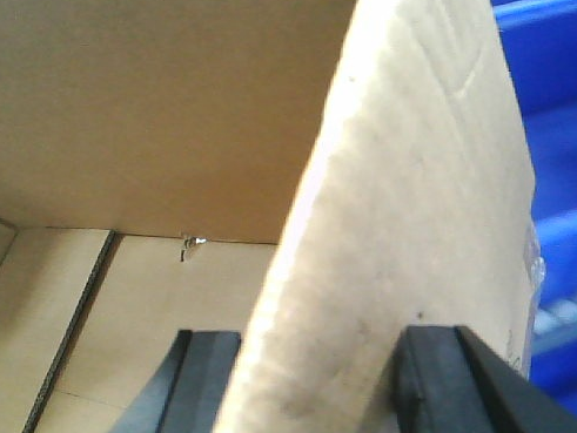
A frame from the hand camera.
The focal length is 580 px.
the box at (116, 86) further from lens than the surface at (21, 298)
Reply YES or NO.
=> NO.
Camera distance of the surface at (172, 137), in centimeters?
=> Depth: 29.6 cm.
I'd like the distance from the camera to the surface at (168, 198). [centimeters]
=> Roughly 35.3 cm.
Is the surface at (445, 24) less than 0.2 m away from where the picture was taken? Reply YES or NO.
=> YES.
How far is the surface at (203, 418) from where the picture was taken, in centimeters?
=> It's 8.3 cm away.
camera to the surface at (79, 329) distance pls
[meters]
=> Its depth is about 0.400 m.
